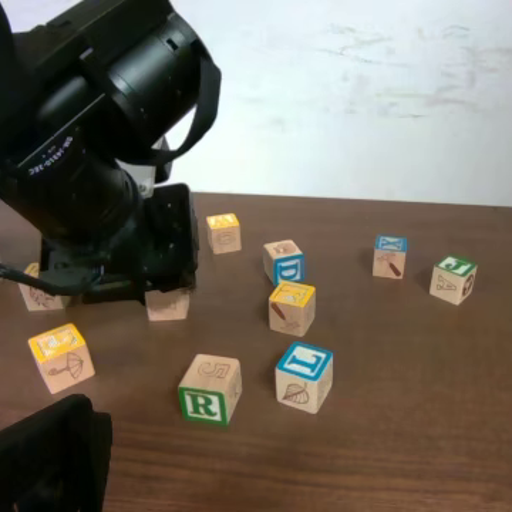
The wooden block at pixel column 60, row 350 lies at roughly 31.1 centimetres from the camera.
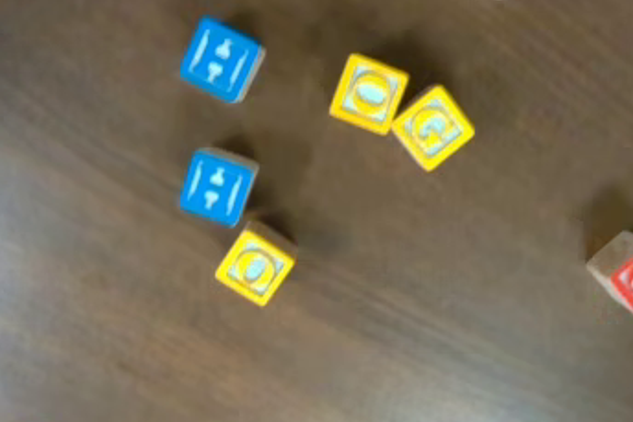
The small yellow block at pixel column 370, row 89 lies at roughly 28.7 centimetres from the camera.
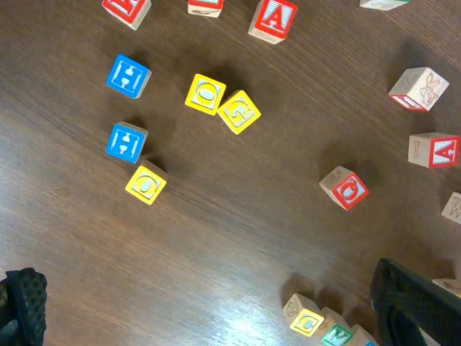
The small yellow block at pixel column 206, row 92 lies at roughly 28.7 centimetres from the camera.
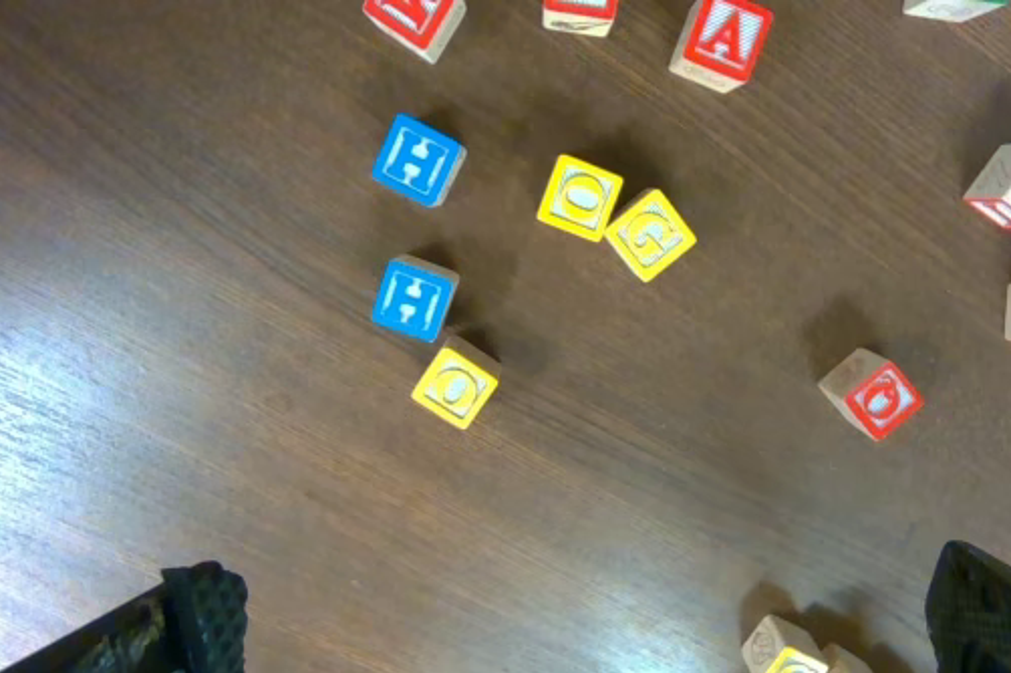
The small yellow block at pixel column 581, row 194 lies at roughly 28.7 centimetres from the camera.
